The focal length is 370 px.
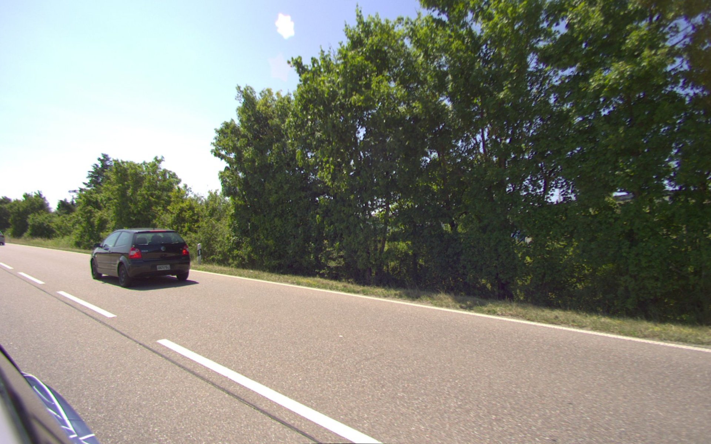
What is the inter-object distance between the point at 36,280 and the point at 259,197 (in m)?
6.97

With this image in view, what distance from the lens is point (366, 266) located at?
394 inches

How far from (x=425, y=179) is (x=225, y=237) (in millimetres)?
10105

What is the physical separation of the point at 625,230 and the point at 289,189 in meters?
9.38

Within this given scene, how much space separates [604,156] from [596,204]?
35.8 inches

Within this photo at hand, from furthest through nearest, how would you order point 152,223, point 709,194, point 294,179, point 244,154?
point 152,223 > point 244,154 > point 294,179 > point 709,194

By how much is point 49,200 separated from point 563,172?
75554mm

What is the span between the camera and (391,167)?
9.14 meters

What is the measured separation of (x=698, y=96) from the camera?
240 inches

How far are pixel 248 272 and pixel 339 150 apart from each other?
16.1ft

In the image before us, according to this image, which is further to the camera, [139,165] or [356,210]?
[139,165]

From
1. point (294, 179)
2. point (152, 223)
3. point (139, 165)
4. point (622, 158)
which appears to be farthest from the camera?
point (139, 165)

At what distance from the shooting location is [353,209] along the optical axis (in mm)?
10301

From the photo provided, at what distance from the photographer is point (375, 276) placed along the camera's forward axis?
33.0ft

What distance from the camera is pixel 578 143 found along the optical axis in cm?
690

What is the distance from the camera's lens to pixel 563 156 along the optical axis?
281 inches

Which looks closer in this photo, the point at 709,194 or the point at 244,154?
the point at 709,194

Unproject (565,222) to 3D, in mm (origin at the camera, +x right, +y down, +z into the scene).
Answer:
(4386, 25, 7523)

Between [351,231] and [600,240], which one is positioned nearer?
[600,240]

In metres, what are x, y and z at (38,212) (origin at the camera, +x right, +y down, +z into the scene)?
(-49.51, -1.33, 58.72)

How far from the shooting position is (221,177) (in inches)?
615

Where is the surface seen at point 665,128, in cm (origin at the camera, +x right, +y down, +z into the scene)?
(531, -151, 621)

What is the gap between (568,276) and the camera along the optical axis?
23.3 feet
